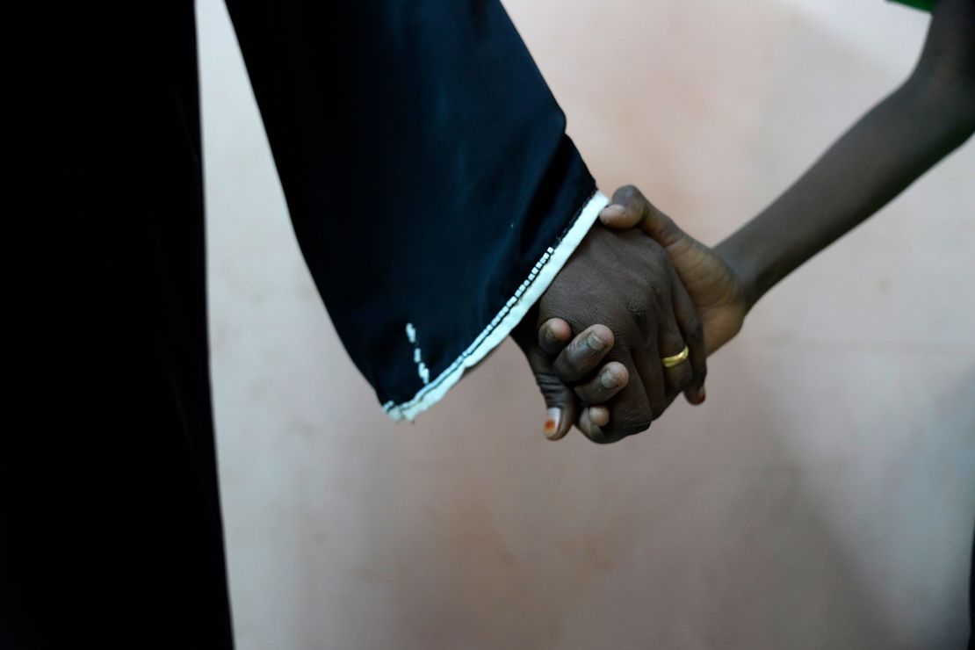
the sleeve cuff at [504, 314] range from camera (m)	0.717
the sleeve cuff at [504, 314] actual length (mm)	190
